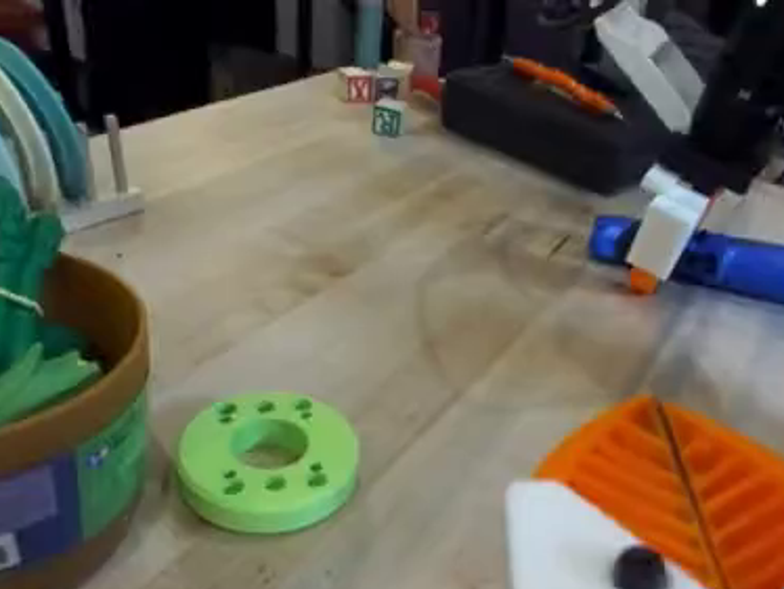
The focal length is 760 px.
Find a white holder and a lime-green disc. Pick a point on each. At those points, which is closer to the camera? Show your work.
White holder: pixel (110, 206), depth: about 57.3 cm
Lime-green disc: pixel (267, 449), depth: about 39.9 cm
Comparison: 39.9 < 57.3
Closer: lime-green disc
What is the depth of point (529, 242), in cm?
66.3
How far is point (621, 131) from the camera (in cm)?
75.4
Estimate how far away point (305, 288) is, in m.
0.543
